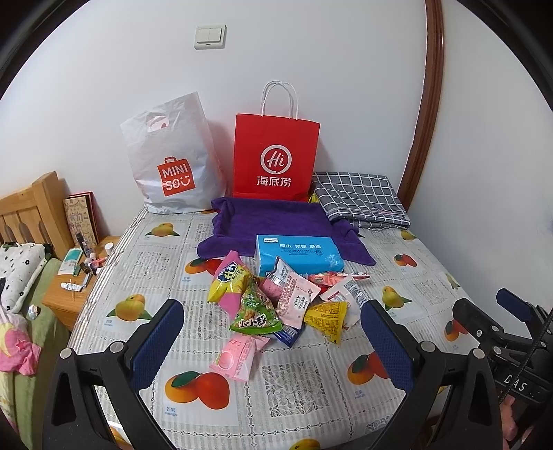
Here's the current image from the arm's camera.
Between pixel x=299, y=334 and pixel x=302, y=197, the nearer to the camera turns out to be pixel x=299, y=334.
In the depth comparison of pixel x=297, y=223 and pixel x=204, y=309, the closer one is pixel x=204, y=309.
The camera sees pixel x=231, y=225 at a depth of 52.8 cm.
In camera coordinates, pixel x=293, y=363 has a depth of 25.9 cm.
